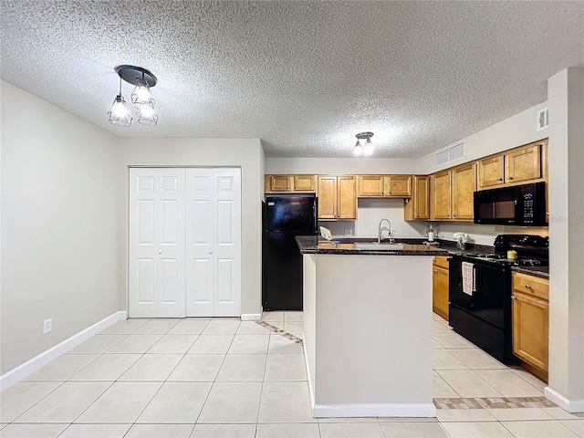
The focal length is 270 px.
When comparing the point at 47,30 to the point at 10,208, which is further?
the point at 10,208

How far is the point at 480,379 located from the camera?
227 centimetres

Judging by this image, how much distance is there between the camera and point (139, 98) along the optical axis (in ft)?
6.73

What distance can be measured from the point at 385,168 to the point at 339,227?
129 cm

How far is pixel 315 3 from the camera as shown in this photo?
1.36m

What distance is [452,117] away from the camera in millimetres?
2861

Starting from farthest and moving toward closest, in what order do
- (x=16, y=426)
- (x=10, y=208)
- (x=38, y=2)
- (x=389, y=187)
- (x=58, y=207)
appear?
(x=389, y=187), (x=58, y=207), (x=10, y=208), (x=16, y=426), (x=38, y=2)

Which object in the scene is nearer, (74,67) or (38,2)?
(38,2)

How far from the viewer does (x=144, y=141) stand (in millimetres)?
3613

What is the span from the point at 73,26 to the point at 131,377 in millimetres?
2526

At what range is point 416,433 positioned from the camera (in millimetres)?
1679

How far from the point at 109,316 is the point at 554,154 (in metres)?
4.75

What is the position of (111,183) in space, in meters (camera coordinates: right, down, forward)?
(-2.29, -0.45, 3.46)

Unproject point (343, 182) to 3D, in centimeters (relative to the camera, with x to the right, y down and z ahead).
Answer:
(86, -61, 453)

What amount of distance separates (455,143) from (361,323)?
314 centimetres

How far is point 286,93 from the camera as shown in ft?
7.61

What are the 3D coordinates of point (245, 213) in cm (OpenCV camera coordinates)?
(-63, -8, 366)

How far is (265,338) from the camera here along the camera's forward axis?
305 centimetres

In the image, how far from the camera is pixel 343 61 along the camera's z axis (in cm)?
185

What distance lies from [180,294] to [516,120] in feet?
14.4

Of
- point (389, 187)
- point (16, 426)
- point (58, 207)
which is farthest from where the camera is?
point (389, 187)

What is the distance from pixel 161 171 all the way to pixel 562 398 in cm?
447

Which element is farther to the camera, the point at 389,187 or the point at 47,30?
the point at 389,187
